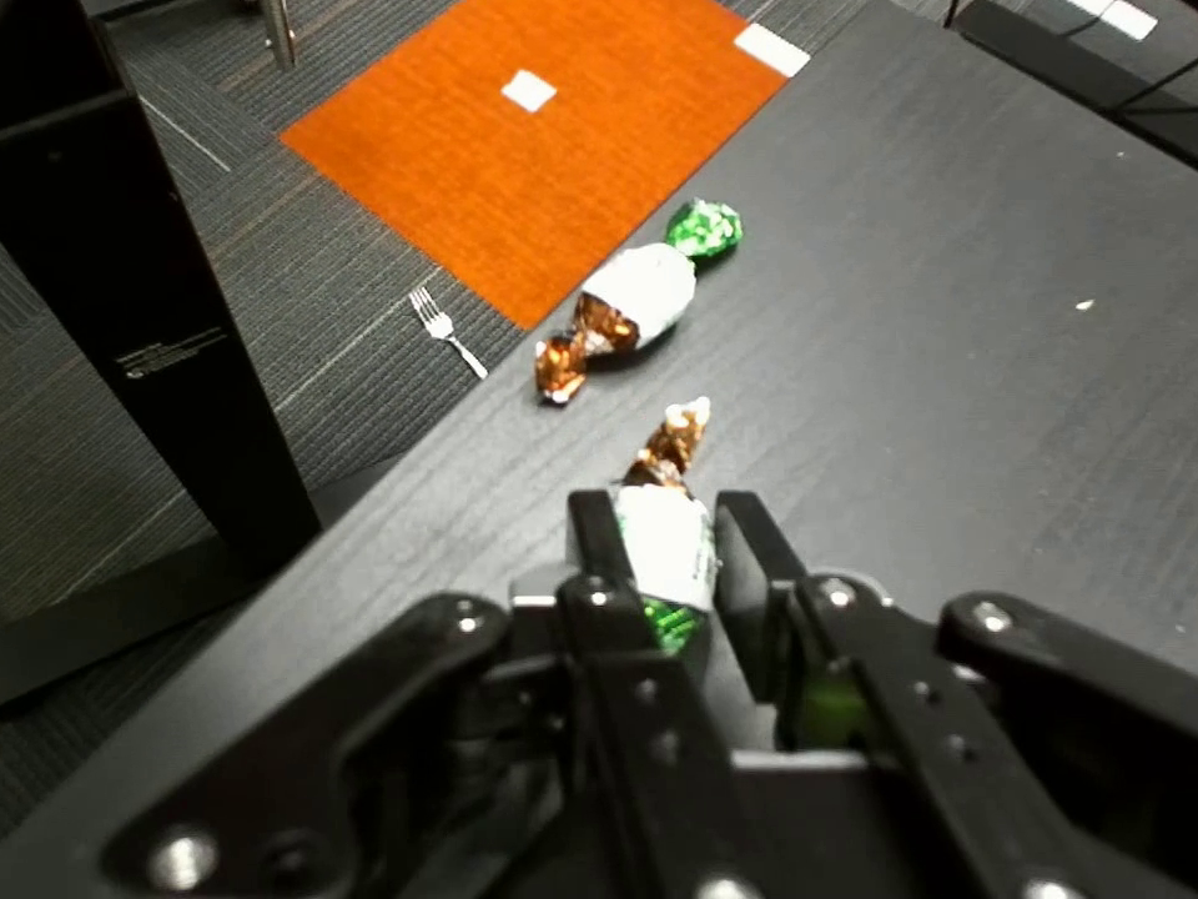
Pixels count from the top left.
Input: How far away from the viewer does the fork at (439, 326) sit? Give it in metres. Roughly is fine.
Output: 1.09
